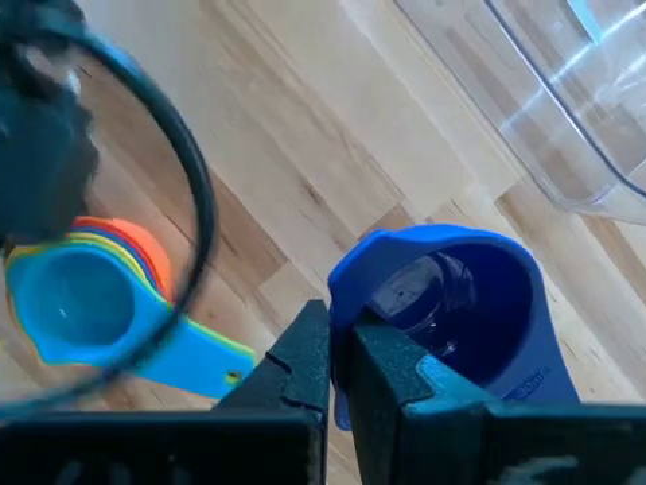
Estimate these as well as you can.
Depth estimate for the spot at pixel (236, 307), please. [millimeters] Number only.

299

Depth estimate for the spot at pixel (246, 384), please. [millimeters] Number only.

63

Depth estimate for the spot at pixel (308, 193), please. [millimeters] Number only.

298

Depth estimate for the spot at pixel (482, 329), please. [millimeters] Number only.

124

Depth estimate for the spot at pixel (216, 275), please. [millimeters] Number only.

295

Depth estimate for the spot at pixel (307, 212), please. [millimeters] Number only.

299

